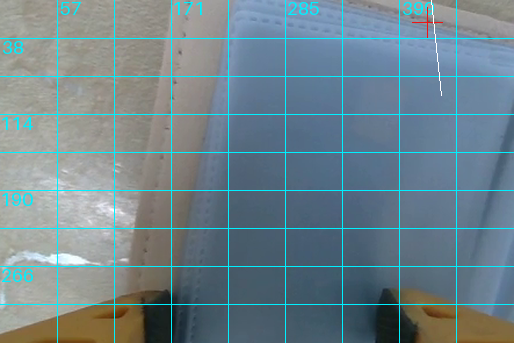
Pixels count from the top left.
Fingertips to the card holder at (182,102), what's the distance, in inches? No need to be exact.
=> about 2 inches
